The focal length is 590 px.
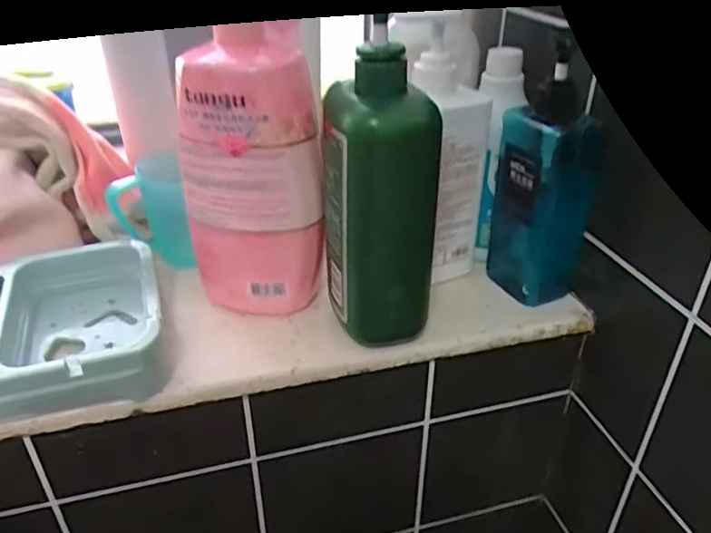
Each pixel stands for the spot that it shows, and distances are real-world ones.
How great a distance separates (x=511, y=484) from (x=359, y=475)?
17.2 centimetres

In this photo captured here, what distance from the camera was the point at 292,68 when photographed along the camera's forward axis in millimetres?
411

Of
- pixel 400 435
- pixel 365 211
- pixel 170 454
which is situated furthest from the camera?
pixel 400 435

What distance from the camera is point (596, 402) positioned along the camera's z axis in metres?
0.560

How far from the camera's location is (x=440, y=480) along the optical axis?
1.835 feet

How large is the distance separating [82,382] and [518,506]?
450mm

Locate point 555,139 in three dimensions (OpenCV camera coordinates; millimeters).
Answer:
(152, -97, 449)

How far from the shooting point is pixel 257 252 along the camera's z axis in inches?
18.06

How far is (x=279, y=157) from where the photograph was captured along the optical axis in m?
0.418

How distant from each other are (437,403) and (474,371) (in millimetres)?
44

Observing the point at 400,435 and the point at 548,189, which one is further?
the point at 400,435

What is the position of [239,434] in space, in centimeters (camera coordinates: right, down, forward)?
(-9.0, 13.1, 45.8)

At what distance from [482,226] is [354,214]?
0.174m

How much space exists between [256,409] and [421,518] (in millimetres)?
241

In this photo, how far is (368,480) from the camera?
0.529 meters

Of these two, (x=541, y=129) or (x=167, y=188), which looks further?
(x=167, y=188)

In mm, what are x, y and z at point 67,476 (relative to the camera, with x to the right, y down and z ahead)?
(-211, 154, 432)

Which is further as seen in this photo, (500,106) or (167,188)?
(167,188)

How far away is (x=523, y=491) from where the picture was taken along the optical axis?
1.979 feet

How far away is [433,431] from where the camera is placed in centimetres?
52.1

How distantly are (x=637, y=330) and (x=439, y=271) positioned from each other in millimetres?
185

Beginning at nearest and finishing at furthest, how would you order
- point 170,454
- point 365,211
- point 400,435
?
point 365,211 < point 170,454 < point 400,435

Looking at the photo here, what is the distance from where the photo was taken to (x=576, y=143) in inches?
17.83
